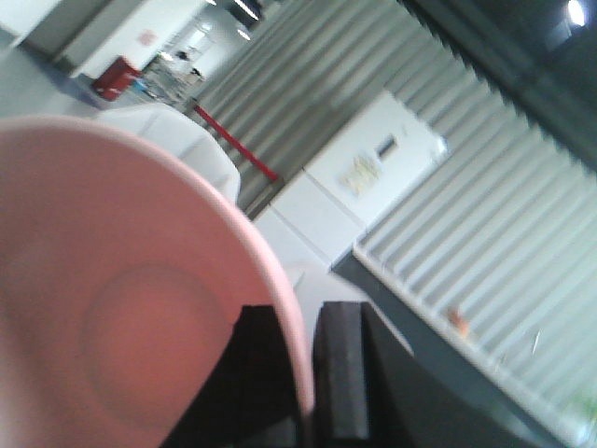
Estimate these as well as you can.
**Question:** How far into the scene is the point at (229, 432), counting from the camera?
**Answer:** 0.073 metres.

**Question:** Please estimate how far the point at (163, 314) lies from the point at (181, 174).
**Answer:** 0.063 metres.

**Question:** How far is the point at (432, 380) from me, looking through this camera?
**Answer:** 0.082 metres.

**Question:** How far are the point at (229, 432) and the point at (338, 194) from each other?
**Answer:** 2.878 metres.

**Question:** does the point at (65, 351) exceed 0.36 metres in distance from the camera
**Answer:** No.

